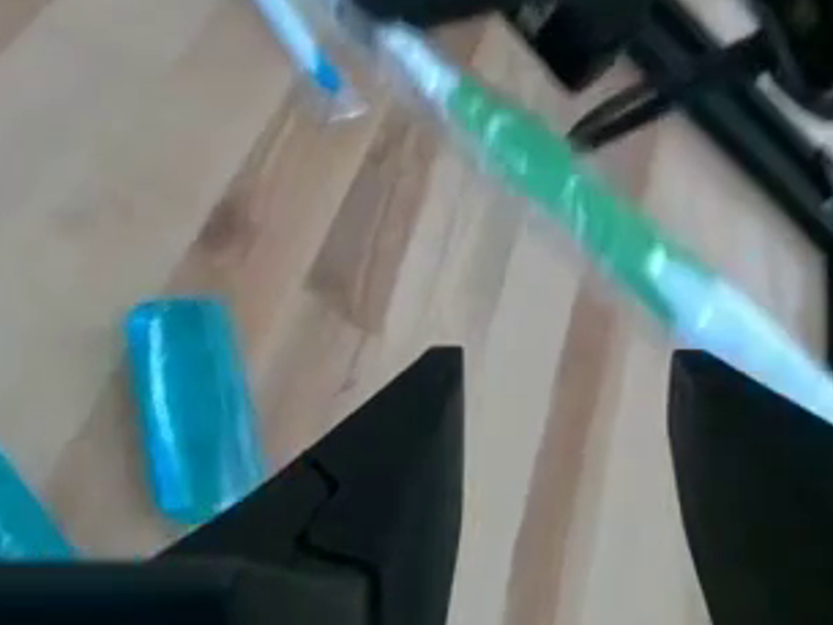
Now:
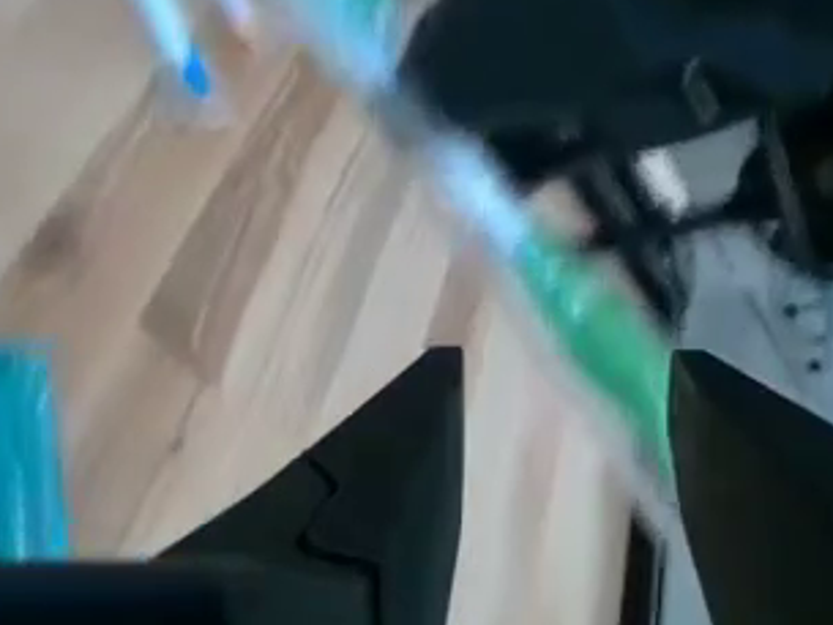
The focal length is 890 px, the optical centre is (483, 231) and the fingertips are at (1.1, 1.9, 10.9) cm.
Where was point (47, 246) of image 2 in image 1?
[221, 228]
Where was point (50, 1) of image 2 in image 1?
[204, 35]
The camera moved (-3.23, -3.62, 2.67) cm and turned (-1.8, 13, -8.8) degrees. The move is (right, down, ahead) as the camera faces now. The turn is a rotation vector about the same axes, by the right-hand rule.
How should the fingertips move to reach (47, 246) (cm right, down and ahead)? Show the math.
Match in image 1: (221, 228)
Lens distortion: small
With the camera's turn undone = (221, 228) rotated by (1.8, -13, 8.8) degrees = (-12, 138)
Shift in y = 138 - 246 = -108 px
Pixels from centre = 138 - 231 = -93 px
Depth = (focal length * move down - pixels from centre * move ahead) / shift = (890 * (-3.62) - (-93) * 2.67) / (-108) = (-3221.8 - (-248.31)) / (-108) = -2973.49 / (-108) = 27.5 cm
Right of the camera = (x - centre x) * depth / focal length = (47 - 483) * 27.5 / 890 = -13.5 cm
Down from the camera = (y - centre y) * depth / focal length = (246 - 231) * 27.5 / 890 = 0.5 cm
From the fingertips = (right, down, depth) - fingertips = (-13.5, 0.5, 27.5) - (1.1, 1.9, 10.9) = (-14.6, -1.4, 16.6) cm
Would closing now pinch that exact spot? no
